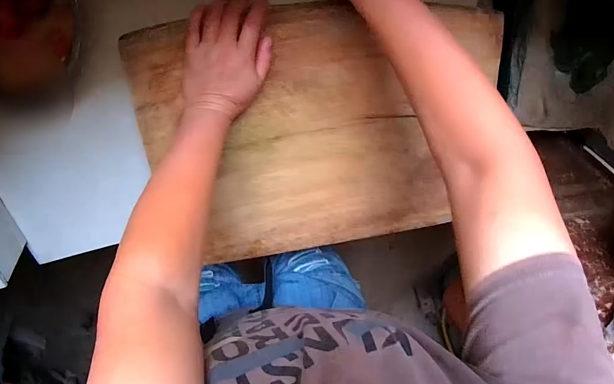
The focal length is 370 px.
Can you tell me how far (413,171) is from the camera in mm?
542

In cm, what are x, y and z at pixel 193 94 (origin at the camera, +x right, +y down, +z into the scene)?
(-12.3, -10.8, 37.8)

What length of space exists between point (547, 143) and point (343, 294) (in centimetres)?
98.3

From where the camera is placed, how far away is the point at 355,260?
156.8cm

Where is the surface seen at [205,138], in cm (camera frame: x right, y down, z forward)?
(-10.1, -5.4, 35.1)

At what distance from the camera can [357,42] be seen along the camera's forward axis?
1.353 feet

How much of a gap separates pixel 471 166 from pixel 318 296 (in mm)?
418

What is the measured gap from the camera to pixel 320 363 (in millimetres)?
222

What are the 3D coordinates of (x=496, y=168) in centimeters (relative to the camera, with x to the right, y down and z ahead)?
(14.2, -2.0, 24.9)

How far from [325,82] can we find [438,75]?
18.6 centimetres

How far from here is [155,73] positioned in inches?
15.11

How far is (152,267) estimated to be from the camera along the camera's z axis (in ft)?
0.809

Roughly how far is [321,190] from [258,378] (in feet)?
1.091

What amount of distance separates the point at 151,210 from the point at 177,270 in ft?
0.181

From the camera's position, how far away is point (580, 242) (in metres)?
0.649

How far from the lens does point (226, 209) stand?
0.513m

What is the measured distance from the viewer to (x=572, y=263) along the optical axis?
7.71 inches
